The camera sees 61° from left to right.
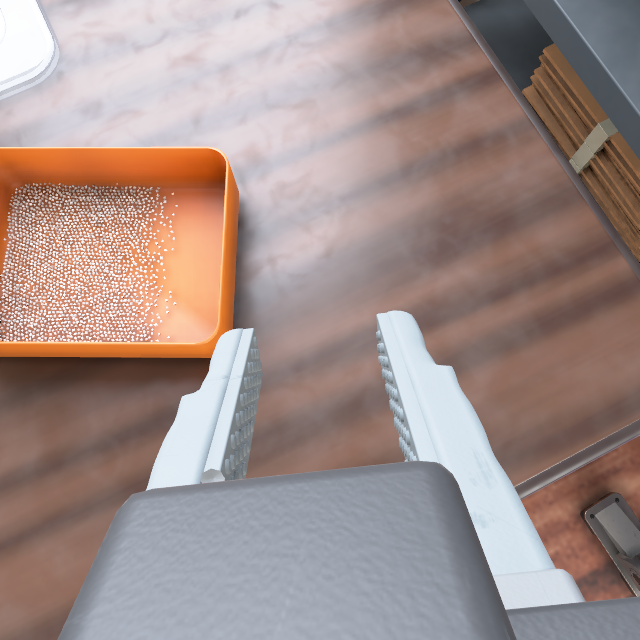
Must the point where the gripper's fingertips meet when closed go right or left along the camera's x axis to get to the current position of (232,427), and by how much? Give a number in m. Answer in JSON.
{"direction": "left", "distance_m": 0.019}

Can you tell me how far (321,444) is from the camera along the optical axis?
0.371 metres

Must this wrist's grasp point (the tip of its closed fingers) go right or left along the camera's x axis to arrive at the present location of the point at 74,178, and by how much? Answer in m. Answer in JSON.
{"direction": "left", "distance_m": 0.187}

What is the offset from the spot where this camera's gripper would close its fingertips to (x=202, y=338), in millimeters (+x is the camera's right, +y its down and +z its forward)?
(-84, 6, 219)

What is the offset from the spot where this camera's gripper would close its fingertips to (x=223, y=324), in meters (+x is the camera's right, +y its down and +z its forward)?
(-0.062, -0.005, 0.184)

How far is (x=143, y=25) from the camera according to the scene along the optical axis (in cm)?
45.8

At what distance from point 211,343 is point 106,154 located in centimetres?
15.8

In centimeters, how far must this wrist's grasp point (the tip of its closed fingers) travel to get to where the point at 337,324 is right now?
22.4

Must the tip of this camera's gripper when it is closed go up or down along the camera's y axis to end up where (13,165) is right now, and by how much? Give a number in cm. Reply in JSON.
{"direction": "up", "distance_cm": 12.1}

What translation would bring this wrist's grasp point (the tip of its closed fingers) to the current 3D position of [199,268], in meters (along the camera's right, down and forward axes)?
(-0.089, -0.046, 0.232)

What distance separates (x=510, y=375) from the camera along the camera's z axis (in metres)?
0.381

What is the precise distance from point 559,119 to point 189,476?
64.3 cm

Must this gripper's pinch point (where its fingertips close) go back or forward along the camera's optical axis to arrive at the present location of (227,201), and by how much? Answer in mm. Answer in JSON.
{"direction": "forward", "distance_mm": 195}

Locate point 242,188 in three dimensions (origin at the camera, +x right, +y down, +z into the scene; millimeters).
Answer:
(-60, -102, 419)

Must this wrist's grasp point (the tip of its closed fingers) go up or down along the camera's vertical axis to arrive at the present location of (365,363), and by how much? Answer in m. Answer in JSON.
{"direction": "down", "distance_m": 0.023}

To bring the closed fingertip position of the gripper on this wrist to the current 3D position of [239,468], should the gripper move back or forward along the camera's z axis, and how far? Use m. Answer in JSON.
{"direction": "back", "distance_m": 0.050}

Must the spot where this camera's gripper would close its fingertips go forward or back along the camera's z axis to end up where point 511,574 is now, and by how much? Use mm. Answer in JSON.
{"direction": "back", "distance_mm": 96}

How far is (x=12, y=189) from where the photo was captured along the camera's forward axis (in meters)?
0.415

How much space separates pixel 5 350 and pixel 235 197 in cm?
18.8

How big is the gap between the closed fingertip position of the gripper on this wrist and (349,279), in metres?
0.236
